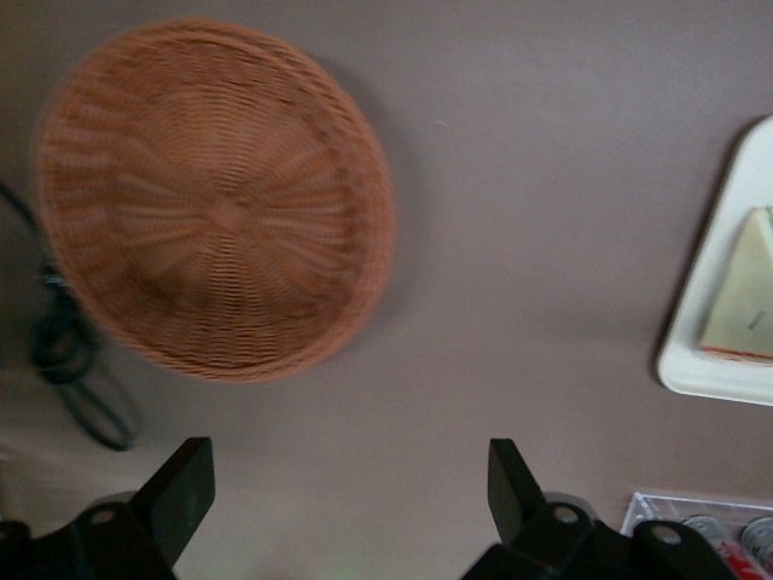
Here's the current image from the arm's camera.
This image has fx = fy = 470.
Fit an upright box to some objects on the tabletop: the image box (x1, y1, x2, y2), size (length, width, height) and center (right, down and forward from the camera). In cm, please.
- round wicker basket: [36, 18, 395, 382]; [28.2, 28.1, 6.0]; [-13.9, -6.5, 40.6] cm

